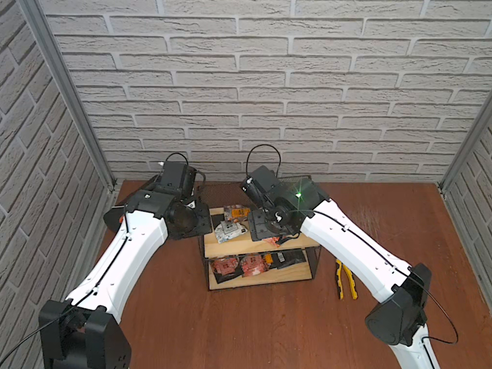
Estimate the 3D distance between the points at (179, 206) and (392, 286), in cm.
37.0
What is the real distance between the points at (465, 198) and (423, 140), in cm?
24.6
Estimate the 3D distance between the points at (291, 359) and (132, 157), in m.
0.804
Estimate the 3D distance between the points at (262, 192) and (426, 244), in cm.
67.3
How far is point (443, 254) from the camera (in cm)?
105.4
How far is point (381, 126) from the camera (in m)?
1.093
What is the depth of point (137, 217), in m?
0.562
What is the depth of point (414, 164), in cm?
120.6
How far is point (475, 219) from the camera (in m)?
1.113
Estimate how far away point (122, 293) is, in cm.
48.6
